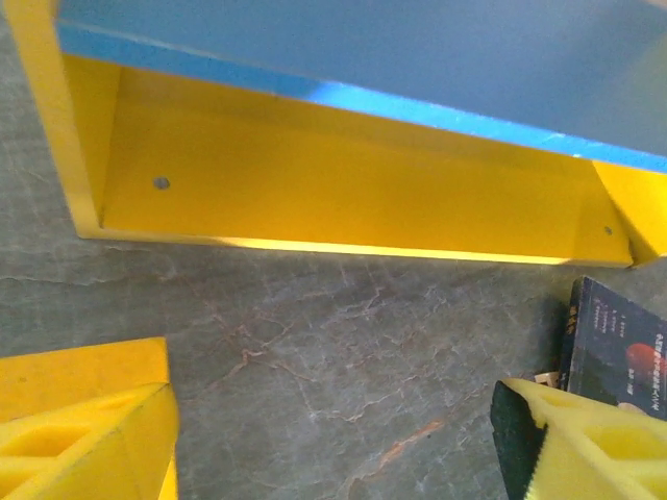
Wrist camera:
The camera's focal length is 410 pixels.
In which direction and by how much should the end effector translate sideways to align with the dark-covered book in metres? 0.222 m right
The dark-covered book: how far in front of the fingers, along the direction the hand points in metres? 0.191 m
